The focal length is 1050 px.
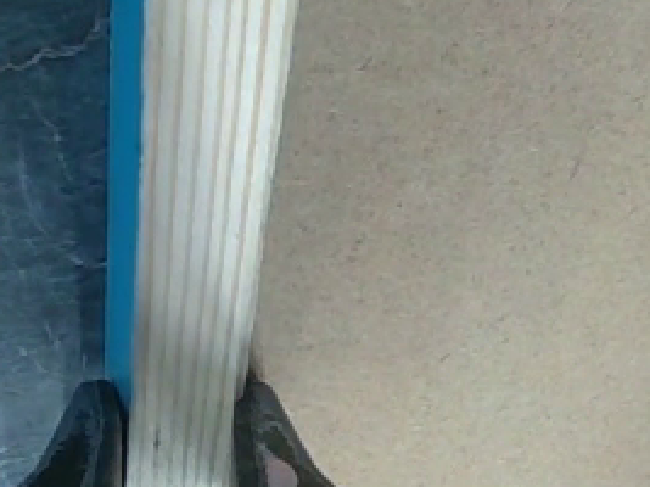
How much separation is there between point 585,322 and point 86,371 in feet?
0.25

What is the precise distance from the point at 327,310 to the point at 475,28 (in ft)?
0.15

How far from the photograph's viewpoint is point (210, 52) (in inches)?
4.27

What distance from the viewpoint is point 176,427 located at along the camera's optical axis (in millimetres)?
137

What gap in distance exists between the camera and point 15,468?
0.16m

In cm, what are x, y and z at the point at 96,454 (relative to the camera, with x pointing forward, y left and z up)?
(11.1, 2.5, -2.3)

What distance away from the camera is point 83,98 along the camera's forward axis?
121 millimetres

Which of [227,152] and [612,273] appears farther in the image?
[612,273]

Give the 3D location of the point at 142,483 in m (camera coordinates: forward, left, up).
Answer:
(0.141, 0.025, -0.033)

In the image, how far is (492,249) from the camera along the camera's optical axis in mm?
150

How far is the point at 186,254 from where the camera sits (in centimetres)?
12.1

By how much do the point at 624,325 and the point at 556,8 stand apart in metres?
0.06

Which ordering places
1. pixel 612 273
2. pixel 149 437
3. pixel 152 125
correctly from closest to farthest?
pixel 152 125, pixel 149 437, pixel 612 273

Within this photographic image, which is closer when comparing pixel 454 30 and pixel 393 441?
pixel 454 30

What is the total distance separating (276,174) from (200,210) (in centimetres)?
1.6

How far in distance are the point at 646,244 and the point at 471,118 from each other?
4.0 cm

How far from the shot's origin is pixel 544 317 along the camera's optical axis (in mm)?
162

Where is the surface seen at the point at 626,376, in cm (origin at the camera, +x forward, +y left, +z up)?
(17.7, -4.8, -2.2)

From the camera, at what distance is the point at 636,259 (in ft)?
0.52

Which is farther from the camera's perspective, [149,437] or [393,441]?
[393,441]

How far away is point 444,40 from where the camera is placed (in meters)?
0.13

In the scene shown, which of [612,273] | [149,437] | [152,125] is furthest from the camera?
[612,273]

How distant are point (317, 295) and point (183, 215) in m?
0.03
